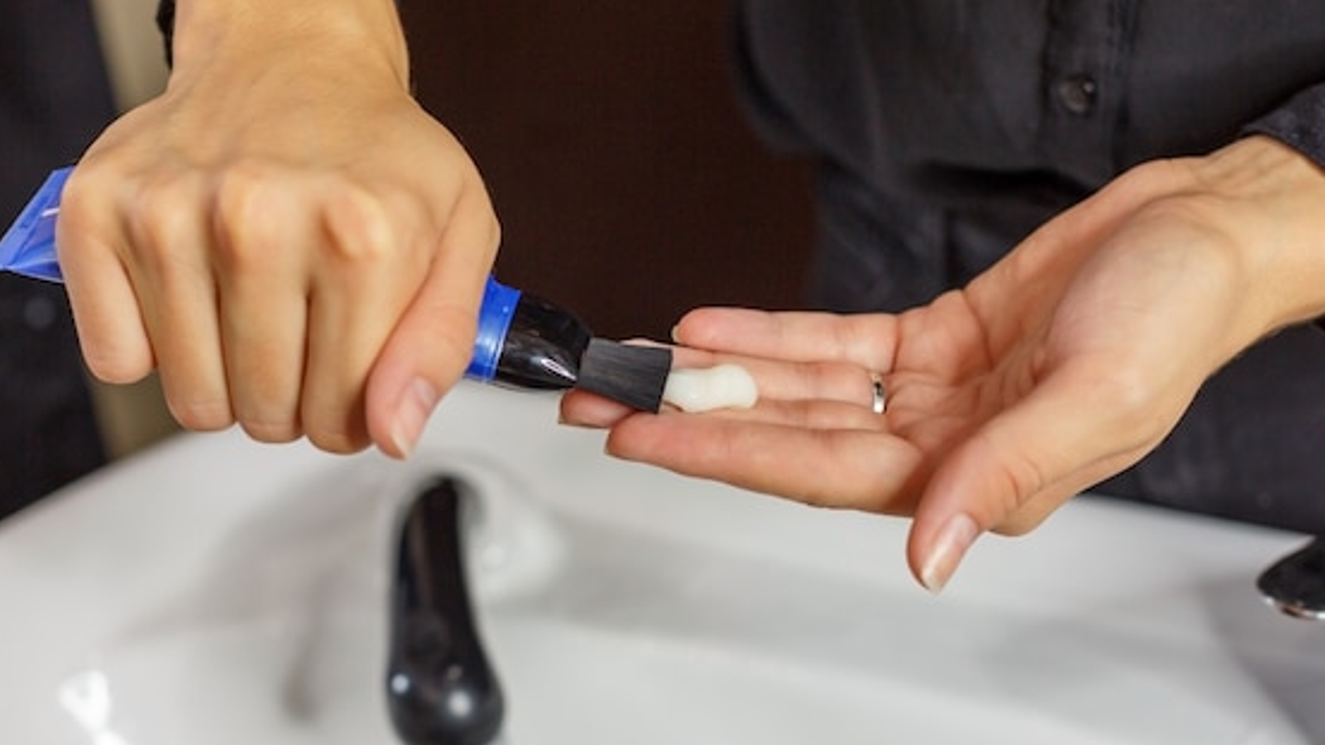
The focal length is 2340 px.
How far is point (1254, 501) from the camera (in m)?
0.826
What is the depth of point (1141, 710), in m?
0.686
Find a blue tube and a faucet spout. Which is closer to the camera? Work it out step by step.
Blue tube: at (41, 264), depth ~ 56.9 cm
Faucet spout: at (439, 643), depth ~ 67.7 cm
Depths: 56.9 < 67.7
Answer: blue tube
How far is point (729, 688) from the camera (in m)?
0.732
